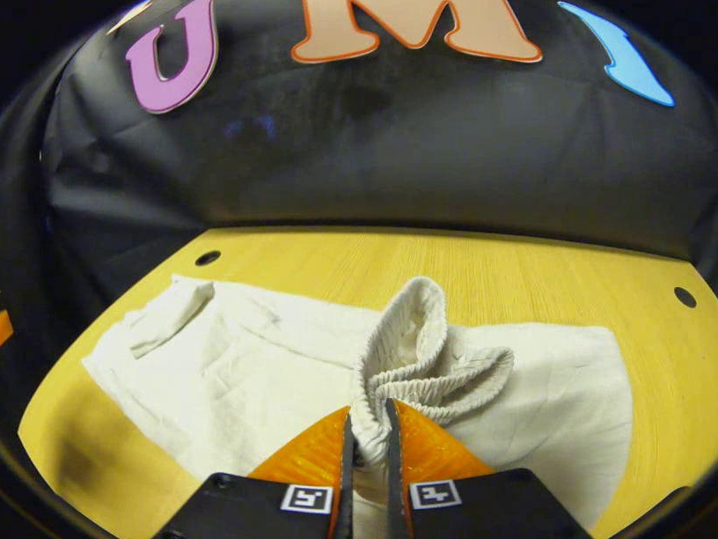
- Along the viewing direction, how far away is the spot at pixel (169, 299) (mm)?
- The depth is 309 mm.
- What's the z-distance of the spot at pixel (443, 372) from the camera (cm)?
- Roughly 16.1 cm.
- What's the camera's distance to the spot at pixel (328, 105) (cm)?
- 33.8 cm from the camera.
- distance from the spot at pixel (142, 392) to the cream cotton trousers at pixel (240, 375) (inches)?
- Roughly 4.6 in in a straight line.
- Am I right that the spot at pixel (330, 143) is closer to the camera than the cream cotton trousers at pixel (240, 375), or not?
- nope
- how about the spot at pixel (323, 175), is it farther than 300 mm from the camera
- yep
